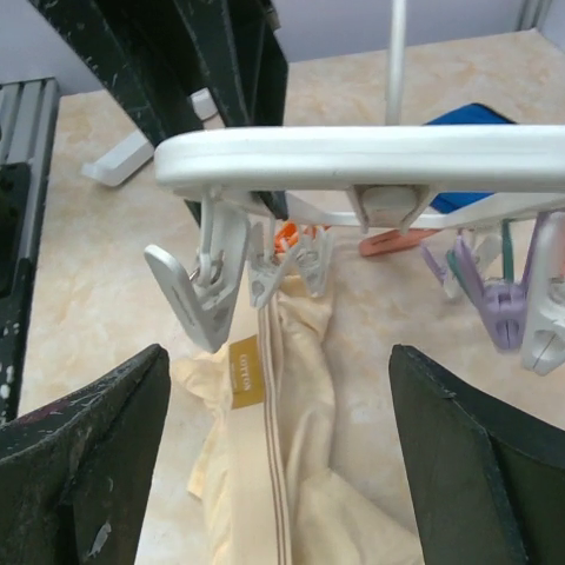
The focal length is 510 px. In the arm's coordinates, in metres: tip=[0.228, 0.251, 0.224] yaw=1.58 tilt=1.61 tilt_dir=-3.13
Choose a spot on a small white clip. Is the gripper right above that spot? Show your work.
Small white clip: pixel (264, 287)
Going straight down, the gripper lands at: (287, 548)
Error right in the picture ≈ -0.010 m
Error up in the picture ≈ 0.063 m
Picture right, in the arm's axes = (cos(yaw), sin(yaw)) = (cos(1.58), sin(1.58)) = (-0.009, 1.000)
Picture up, in the arm's axes = (-sin(yaw), cos(yaw)) = (-1.000, -0.009)
Move = error right * picture right + error up * picture up = -0.010 * (-0.009, 1.000) + 0.063 * (-1.000, -0.009) = (-0.063, -0.011) m
Goal = tip + move = (0.228, 0.251) + (-0.063, -0.011) = (0.165, 0.240) m
Length of the move = sqrt((-0.063)^2 + (-0.011)^2) = 0.064 m
Lined up (within 0.02 m)? 0.064 >= 0.02, so no
